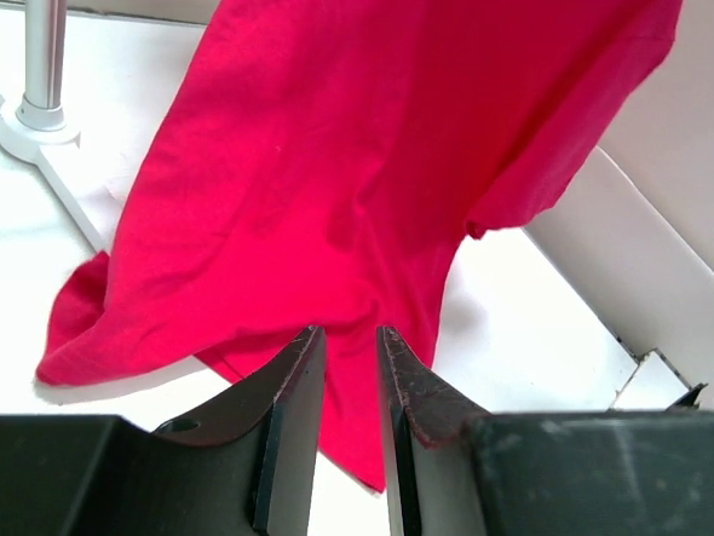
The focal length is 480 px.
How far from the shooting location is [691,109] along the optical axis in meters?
0.590

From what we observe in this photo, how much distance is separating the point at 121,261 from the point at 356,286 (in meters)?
0.216

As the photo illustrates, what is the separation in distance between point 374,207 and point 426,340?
14.4cm

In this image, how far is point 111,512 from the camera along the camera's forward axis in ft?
0.116

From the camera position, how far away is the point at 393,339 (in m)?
0.126

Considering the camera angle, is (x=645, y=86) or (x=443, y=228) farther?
(x=645, y=86)

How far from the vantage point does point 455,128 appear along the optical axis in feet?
1.416

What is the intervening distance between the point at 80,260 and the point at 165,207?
79mm

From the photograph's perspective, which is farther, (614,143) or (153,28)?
(614,143)

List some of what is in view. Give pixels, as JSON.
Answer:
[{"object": "shirt", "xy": [339, 155]}]

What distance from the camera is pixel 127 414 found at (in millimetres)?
320

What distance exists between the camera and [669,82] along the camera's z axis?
59.9 cm

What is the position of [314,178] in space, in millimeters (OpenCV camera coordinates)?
(-41, -85, 454)

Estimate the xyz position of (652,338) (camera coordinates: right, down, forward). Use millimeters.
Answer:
(443, 105, 691)

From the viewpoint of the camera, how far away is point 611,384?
60.3 centimetres

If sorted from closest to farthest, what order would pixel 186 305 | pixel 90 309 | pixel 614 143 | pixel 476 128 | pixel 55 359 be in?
pixel 55 359
pixel 90 309
pixel 186 305
pixel 476 128
pixel 614 143

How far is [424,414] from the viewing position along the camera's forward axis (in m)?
0.077
